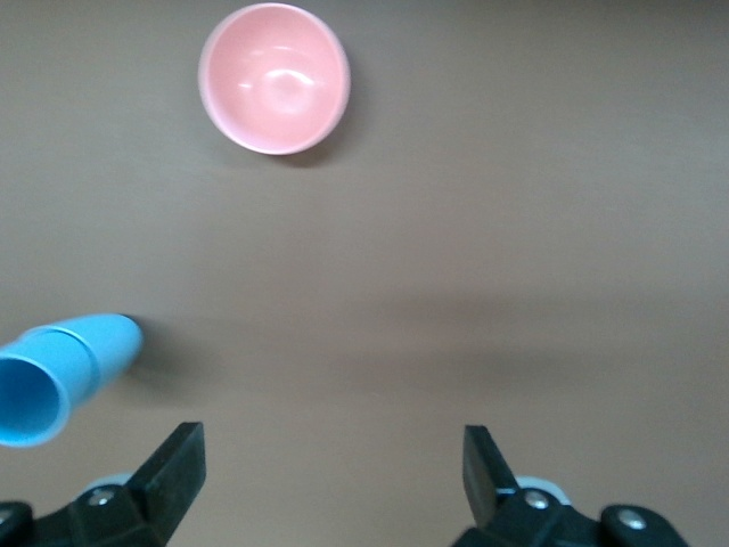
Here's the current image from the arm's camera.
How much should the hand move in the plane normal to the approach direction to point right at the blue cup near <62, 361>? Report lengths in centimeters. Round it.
left by 24cm, down by 3cm

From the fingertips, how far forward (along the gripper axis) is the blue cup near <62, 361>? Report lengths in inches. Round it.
around 7in

